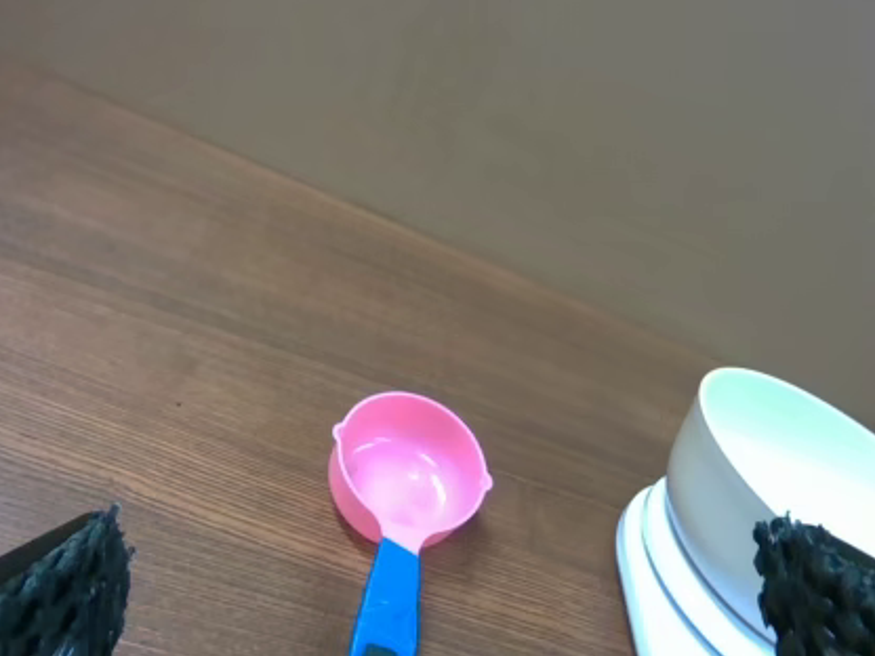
> Rotate the picture 90 degrees clockwise: which edge, bottom or top, is the bowl seen at 775,457 now closer to?
Bottom.
> Which side edge, left or right, would the bowl seen at 775,457 leave the frame through if it took the shortest horizontal path out?
Right.
